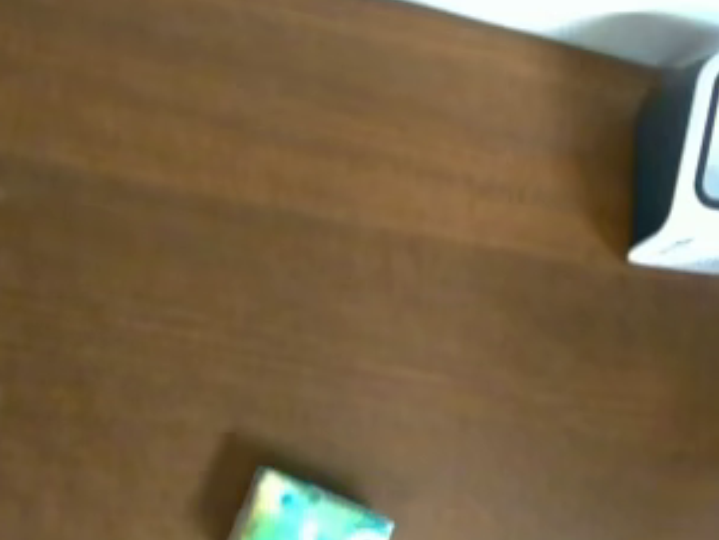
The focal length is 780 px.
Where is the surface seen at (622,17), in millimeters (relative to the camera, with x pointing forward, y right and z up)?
(488, 167, 160)

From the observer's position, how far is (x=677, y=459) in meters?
0.494

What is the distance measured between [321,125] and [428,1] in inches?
4.53

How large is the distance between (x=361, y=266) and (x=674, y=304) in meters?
0.215

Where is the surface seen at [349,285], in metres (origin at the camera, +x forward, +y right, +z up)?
(0.454, -0.006, -0.009)

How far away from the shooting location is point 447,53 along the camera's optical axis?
49.9 cm

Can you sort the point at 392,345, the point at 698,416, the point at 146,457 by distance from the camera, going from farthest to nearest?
1. the point at 698,416
2. the point at 392,345
3. the point at 146,457

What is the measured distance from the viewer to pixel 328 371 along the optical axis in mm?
442

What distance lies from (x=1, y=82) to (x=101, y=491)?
0.743 ft

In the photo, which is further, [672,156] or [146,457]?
[672,156]

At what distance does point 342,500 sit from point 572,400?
164mm

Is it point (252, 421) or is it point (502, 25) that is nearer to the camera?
point (252, 421)

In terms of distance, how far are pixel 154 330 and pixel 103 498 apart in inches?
3.51

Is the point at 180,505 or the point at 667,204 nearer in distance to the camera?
the point at 180,505

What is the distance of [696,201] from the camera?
0.449 meters

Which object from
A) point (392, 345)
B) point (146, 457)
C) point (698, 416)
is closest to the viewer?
point (146, 457)

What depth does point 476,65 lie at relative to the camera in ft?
1.652

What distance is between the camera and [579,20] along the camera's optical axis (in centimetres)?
49.7

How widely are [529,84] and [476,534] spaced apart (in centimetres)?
28.5

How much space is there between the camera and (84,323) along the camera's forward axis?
1.347ft

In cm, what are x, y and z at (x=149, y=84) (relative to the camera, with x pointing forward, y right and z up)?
(44.2, -12.1, 10.7)

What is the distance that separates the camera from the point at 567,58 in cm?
52.4

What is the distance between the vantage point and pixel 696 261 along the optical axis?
0.498 metres
